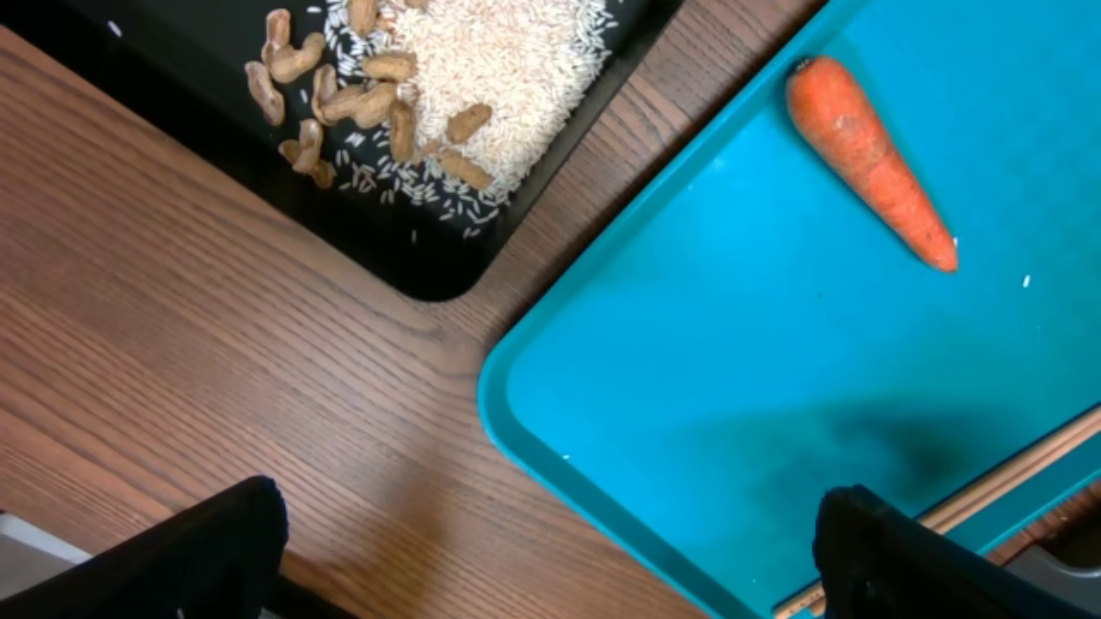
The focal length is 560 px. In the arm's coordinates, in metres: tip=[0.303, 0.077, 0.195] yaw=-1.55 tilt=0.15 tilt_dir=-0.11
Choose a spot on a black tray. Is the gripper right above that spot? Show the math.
Black tray: at (166, 67)
Spot straight below the gripper: (543, 256)
Gap right in the image ≈ -0.174 m
Gap up in the image ≈ 0.087 m
Image right, in the arm's axes = (cos(yaw), sin(yaw)) = (cos(-1.55), sin(-1.55)) = (0.021, -1.000)
Image up, in the arm's axes = (-sin(yaw), cos(yaw)) = (1.000, 0.021)
Move = gap right * image right + gap up * image up = -0.174 * (0.021, -1.000) + 0.087 * (1.000, 0.021) = (0.083, 0.176) m
New position = tip + move = (0.303, 0.077) + (0.083, 0.176) = (0.386, 0.253) m
Length of the move = sqrt(0.083^2 + 0.176^2) = 0.195 m
Lined up (within 0.02 m)? 0.195 >= 0.02, so no
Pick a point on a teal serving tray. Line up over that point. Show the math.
Teal serving tray: at (747, 367)
Spot straight below the gripper: (543, 256)
Gap right in the image ≈ 0.112 m
Gap up in the image ≈ -0.060 m
Image right, in the arm's axes = (cos(yaw), sin(yaw)) = (cos(-1.55), sin(-1.55)) = (0.021, -1.000)
Image up, in the arm's axes = (-sin(yaw), cos(yaw)) = (1.000, 0.021)
Move = gap right * image right + gap up * image up = 0.112 * (0.021, -1.000) + (-0.060) * (1.000, 0.021) = (-0.058, -0.113) m
New position = tip + move = (0.303, 0.077) + (-0.058, -0.113) = (0.245, -0.036) m
Length of the move = sqrt((-0.058)^2 + (-0.113)^2) = 0.127 m
Lined up before the move (within 0.02 m)? 0.127 >= 0.02, so no
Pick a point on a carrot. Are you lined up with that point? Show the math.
Carrot: at (835, 117)
Spot straight below the gripper: (543, 256)
Gap right in the image ≈ 0.123 m
Gap up in the image ≈ 0.068 m
Image right, in the arm's axes = (cos(yaw), sin(yaw)) = (cos(-1.55), sin(-1.55)) = (0.021, -1.000)
Image up, in the arm's axes = (-sin(yaw), cos(yaw)) = (1.000, 0.021)
Move = gap right * image right + gap up * image up = 0.123 * (0.021, -1.000) + 0.068 * (1.000, 0.021) = (0.071, -0.122) m
New position = tip + move = (0.303, 0.077) + (0.071, -0.122) = (0.374, -0.045) m
Length of the move = sqrt(0.071^2 + (-0.122)^2) = 0.141 m
Lined up (within 0.02 m)? 0.141 >= 0.02, so no
